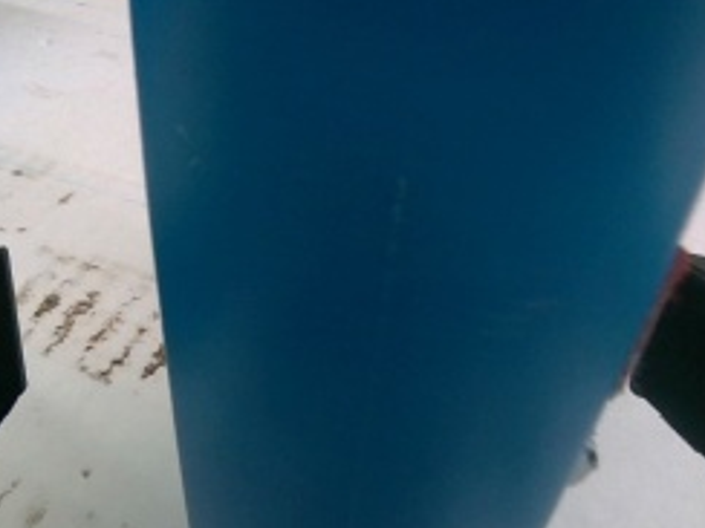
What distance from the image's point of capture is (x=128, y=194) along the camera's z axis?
241 mm

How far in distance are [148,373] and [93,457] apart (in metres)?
0.029

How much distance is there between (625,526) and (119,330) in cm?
14.3

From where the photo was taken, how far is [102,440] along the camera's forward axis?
6.24 inches

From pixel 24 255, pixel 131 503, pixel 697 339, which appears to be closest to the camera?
pixel 697 339

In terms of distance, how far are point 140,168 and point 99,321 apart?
0.295 feet

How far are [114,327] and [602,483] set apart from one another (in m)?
0.141

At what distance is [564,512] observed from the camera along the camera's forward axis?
0.160 m

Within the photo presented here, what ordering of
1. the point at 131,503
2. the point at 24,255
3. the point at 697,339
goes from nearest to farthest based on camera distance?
1. the point at 697,339
2. the point at 131,503
3. the point at 24,255

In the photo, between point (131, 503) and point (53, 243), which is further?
point (53, 243)

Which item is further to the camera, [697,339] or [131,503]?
[131,503]

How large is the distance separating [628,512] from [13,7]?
445 mm

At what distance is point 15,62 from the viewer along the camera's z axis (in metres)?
0.326

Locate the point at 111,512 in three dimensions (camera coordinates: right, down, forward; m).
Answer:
(-0.057, 0.059, 0.145)

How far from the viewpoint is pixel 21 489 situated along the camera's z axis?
5.73 inches

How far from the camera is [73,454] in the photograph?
155 millimetres

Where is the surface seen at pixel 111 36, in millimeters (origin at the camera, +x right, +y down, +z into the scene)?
(-148, -140, 363)

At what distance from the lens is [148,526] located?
14.4cm

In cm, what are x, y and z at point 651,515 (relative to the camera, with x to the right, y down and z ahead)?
(7.0, 5.9, 16.2)

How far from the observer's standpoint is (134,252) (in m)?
0.215

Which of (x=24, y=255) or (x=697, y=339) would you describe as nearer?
(x=697, y=339)

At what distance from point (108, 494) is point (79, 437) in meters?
0.019

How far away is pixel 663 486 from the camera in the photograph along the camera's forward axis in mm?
168
